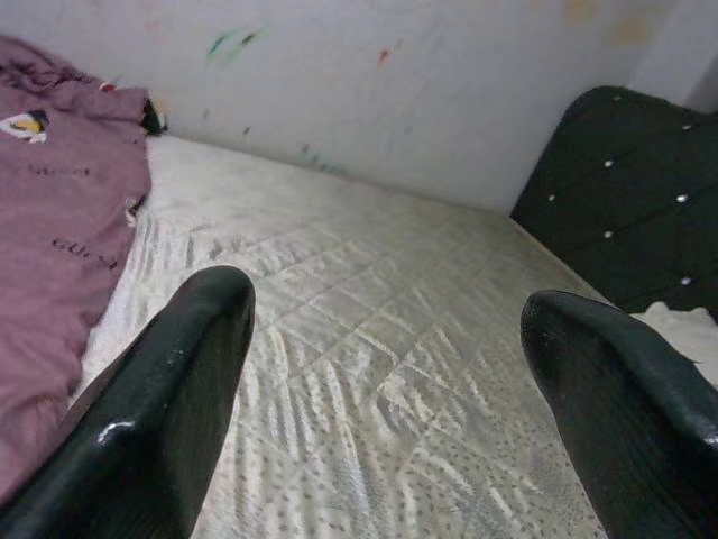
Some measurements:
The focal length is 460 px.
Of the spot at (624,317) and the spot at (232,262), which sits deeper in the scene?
spot at (232,262)
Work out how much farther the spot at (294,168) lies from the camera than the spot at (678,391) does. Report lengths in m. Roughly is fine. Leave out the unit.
1.30
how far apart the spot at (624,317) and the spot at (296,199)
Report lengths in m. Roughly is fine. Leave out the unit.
1.14
